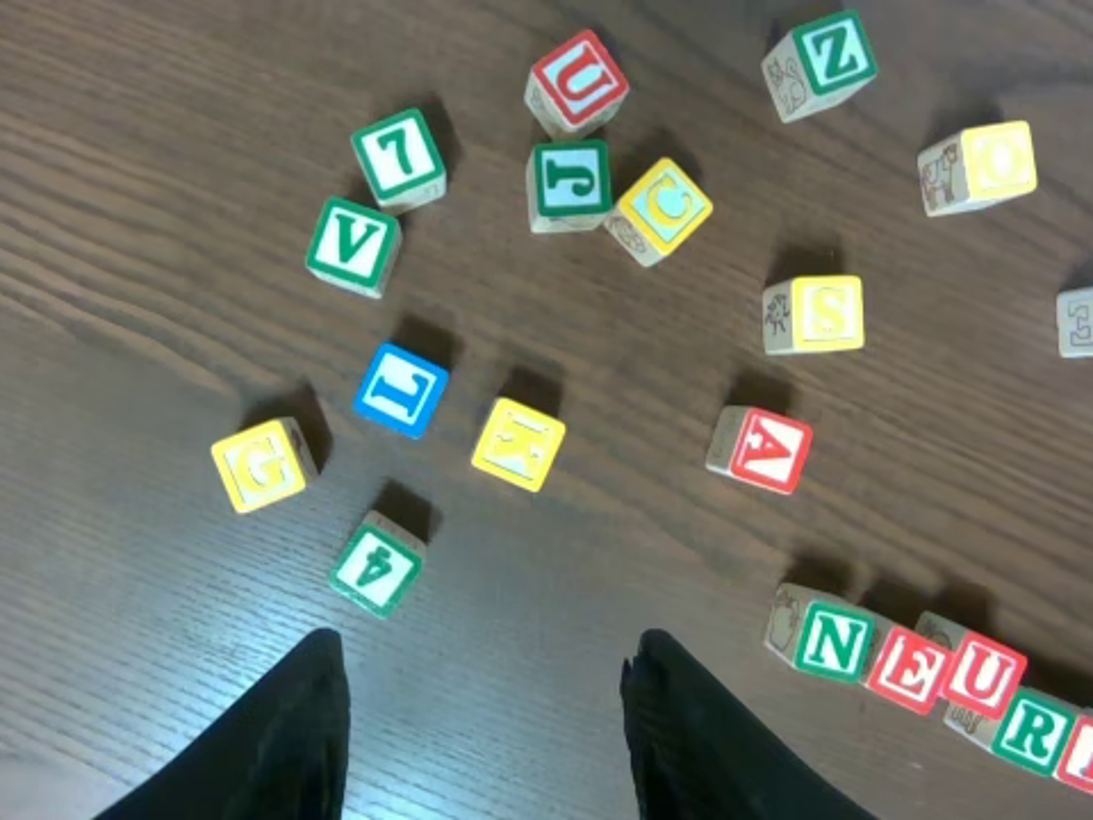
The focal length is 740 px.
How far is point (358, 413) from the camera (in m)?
0.33
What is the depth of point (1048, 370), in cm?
33.9
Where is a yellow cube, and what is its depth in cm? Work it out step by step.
Location: (524, 433)
Opposite edges: (483, 429), (552, 459)
Span in pixels = √((552 - 483)² + (459 - 429)²) = 75 px
Actual span ≈ 3.0 cm
Distance from the camera = focal length × actual span / span in pixels = 740 × 3.0 / 75 = 29.6 cm
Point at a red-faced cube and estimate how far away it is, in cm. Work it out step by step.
Location: (574, 83)
Opposite edges: (550, 52), (598, 124)
Span in pixels = √((598 - 550)² + (124 - 52)²) = 87 px
Actual span ≈ 3.4 cm
Distance from the camera = focal length × actual span / span in pixels = 740 × 3.4 / 87 = 28.9 cm
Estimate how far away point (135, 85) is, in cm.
32.0
